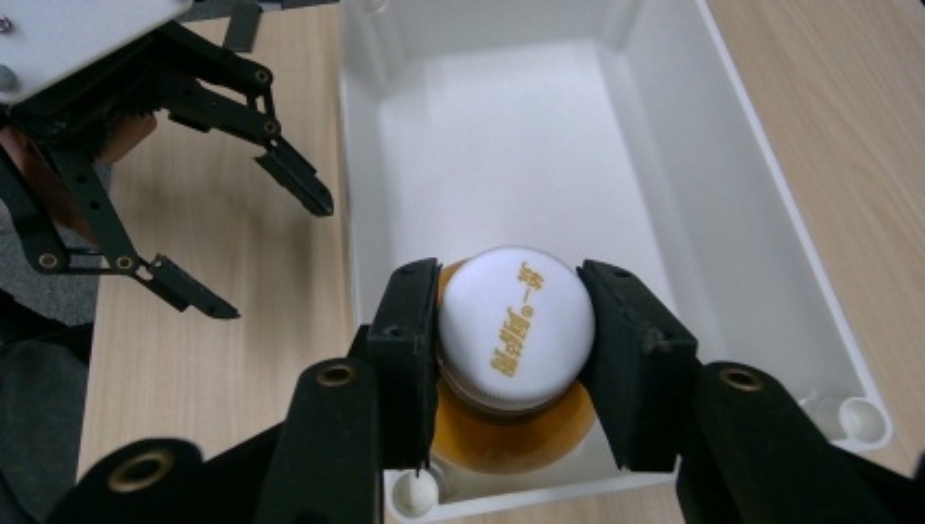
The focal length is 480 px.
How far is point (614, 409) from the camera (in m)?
0.079
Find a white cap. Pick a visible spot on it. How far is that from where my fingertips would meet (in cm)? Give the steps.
Where the fingertips would meet: pixel (499, 289), depth ≈ 11.2 cm
White cap: pixel (515, 317), depth ≈ 8.4 cm
Forward = object depth − fingertip depth = 8.4 − 11.2 = -2.8 cm
Right of the fingertips ≈ 0.1 cm
Down from the fingertips ≈ 0.3 cm
Total distance = √(forward² + right² + down²) = √((-2.8)² + 0.1² + 0.3²) = 2.8 cm
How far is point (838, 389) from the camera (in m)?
0.195
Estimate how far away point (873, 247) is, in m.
0.293
